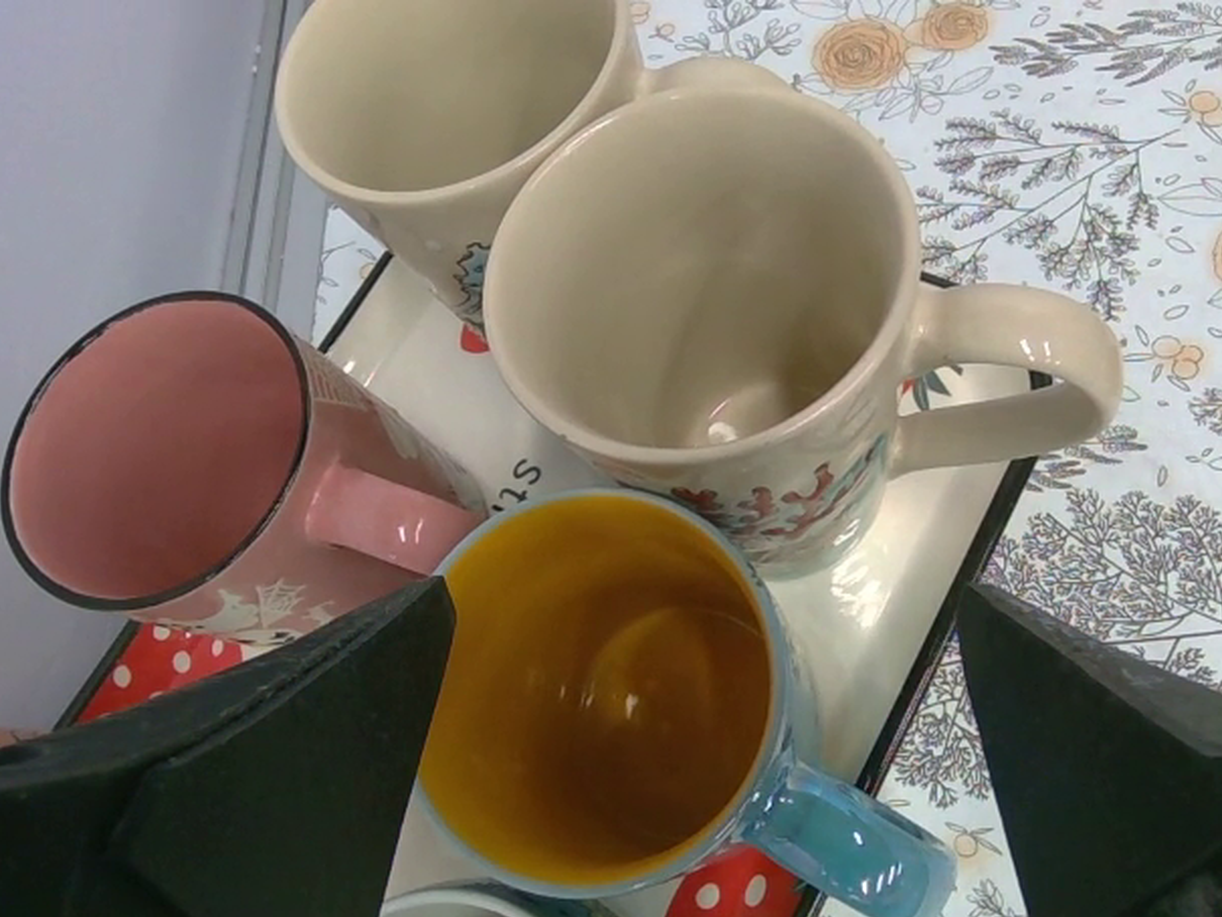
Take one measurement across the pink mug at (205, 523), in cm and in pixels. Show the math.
True size ≈ 7.7 cm
Edges: (132, 618), (330, 362)
Size in the image = √((330 − 132)² + (618 − 362)²) = 324 px
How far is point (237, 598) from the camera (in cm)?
21.1
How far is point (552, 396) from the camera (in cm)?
18.8
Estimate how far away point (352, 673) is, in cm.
10.9
